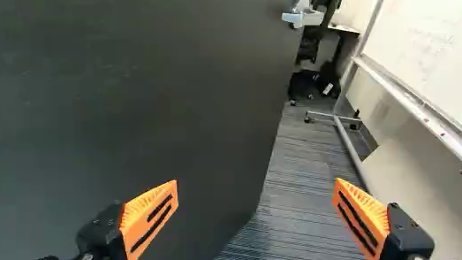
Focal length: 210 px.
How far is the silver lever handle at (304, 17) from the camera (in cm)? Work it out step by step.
Physical span ≈ 7.9 cm
Opposite edges: (292, 6), (312, 25)
Span in pixels = √((312 - 292)² + (25 - 6)²) = 28 px
Depth = focal length × physical span / span in pixels = 210 × 7.9 / 28 = 59.2 cm
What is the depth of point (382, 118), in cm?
163.8
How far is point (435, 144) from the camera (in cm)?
100.1
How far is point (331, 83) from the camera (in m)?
2.628
